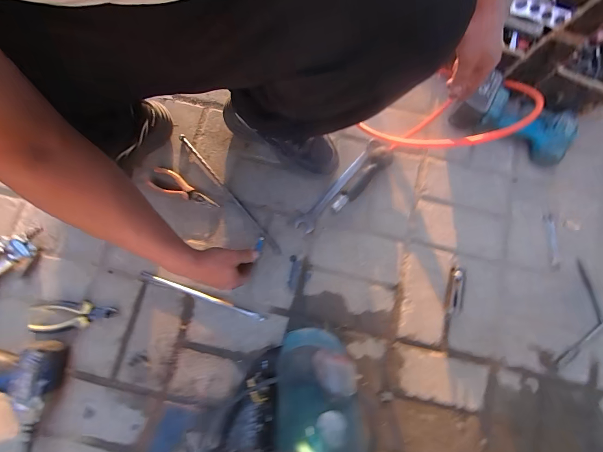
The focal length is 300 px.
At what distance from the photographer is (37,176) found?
11.53 inches

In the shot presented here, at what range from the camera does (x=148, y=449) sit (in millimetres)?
533

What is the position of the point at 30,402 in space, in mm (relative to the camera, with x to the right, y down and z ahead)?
(-443, 288, 482)

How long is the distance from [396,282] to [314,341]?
0.974 ft

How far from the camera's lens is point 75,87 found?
41.6 cm

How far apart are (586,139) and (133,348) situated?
1.068 m

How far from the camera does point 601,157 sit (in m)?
0.670

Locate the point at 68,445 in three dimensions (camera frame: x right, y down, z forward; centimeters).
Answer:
(-40.1, 37.8, 50.8)

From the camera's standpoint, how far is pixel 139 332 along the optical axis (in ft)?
1.845

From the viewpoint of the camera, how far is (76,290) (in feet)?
1.869

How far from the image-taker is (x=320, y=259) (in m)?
0.605

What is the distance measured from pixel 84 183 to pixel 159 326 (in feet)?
1.111

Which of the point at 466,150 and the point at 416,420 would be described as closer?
the point at 416,420

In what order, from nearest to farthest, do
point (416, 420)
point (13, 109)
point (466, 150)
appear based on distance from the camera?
point (13, 109), point (416, 420), point (466, 150)

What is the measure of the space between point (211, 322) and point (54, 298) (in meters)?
0.307

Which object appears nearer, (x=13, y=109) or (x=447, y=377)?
(x=13, y=109)

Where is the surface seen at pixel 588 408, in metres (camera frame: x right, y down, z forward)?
(0.550, 0.350, 0.567)

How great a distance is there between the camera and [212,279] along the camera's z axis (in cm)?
45.2

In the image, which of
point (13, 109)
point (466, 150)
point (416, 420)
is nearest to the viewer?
point (13, 109)

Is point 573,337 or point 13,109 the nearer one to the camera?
point 13,109

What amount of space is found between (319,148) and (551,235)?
0.518 metres

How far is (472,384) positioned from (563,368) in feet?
0.578

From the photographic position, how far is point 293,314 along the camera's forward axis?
22.85 inches
